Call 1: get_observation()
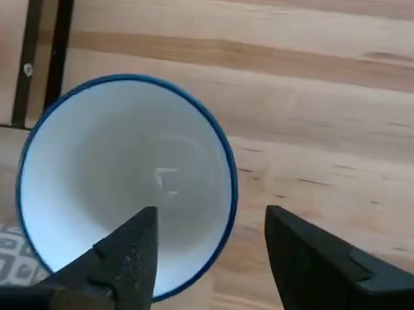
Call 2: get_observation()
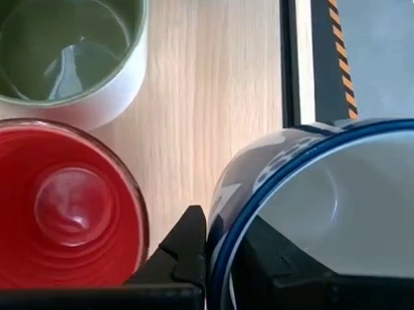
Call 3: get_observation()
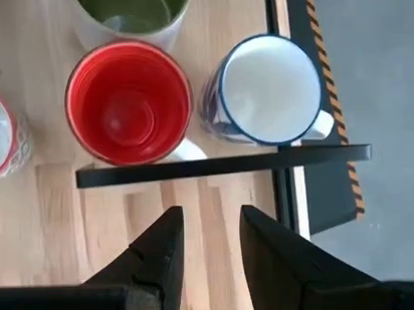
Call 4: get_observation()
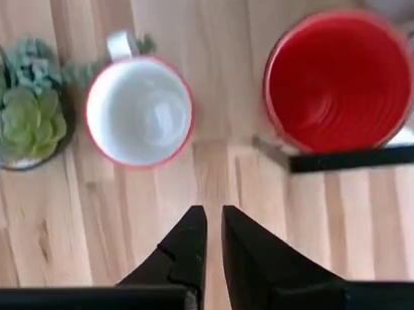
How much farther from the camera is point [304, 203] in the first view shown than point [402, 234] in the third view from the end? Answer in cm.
8.9 cm
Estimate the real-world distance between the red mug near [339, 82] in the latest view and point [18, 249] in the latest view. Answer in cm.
37.8 cm
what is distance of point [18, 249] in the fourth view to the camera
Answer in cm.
36.1 cm
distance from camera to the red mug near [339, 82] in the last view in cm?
27.4 cm
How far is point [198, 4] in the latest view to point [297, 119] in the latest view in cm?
15.8 cm
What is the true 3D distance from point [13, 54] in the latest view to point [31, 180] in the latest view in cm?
14.1 cm
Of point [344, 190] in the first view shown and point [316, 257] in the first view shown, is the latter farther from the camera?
No
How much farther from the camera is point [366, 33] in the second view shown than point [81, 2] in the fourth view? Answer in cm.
100.4 cm
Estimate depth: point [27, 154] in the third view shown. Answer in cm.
31.2 cm
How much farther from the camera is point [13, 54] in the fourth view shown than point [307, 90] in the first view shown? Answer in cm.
6.8 cm
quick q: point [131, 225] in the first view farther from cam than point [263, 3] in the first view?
No
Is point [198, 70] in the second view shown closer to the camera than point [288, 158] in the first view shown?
No
